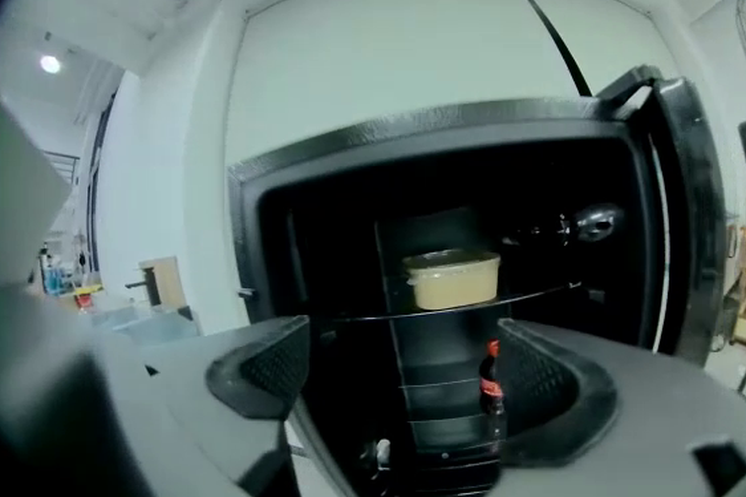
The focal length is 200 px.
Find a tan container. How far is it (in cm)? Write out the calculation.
Pixel: (454, 278)
Opposite edges: (411, 285), (498, 270)
Apparent size = √((498 - 411)² + (285 - 270)²) = 88 px
Real size ≈ 9.9 cm
Distance from the camera = focal length × real size / apparent size = 200 × 9.9 / 88 = 22.5 cm
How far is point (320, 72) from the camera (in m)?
0.737
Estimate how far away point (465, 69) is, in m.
0.666
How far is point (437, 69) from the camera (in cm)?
67.8
